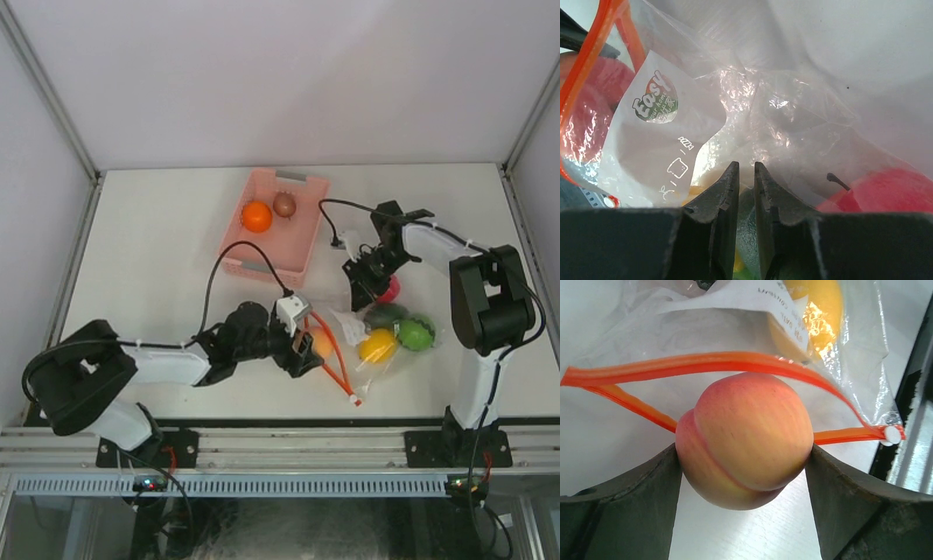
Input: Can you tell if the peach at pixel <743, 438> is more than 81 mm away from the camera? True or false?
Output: True
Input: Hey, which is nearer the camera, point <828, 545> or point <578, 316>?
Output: Point <828, 545>
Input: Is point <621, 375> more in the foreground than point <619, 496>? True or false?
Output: False
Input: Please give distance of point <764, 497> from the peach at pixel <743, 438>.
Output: 38 mm
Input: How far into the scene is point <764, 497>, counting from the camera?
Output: 119 mm
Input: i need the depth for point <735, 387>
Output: 112 mm
